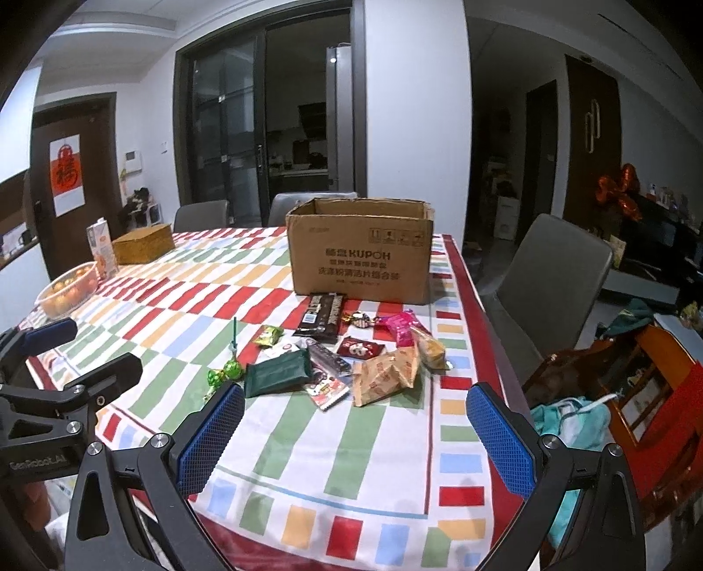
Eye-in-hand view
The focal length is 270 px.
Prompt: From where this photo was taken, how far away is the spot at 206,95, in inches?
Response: About 55.1 in

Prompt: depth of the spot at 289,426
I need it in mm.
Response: About 250 mm

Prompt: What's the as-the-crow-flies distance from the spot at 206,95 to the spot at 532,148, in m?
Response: About 3.477 m

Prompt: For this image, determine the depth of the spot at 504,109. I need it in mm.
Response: About 2610 mm

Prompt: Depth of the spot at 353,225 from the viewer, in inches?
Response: About 15.4 in

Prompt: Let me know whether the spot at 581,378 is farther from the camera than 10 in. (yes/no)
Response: Yes

